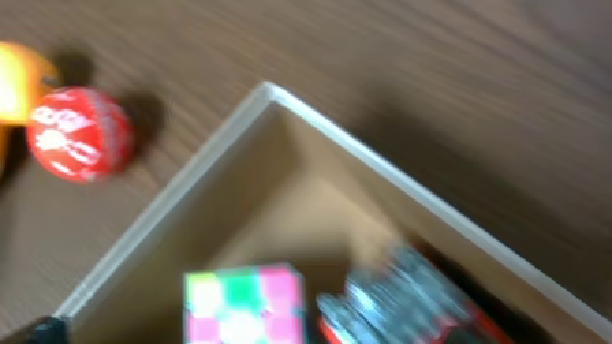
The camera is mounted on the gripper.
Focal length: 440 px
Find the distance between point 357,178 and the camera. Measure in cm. 23.1 centimetres from the camera.
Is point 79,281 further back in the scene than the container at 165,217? yes
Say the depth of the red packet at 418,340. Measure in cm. Roughly 19.4 centimetres from the viewpoint.
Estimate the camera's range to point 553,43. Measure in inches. That's 11.6 inches.
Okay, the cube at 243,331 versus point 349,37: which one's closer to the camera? the cube at 243,331
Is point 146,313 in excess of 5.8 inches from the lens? yes
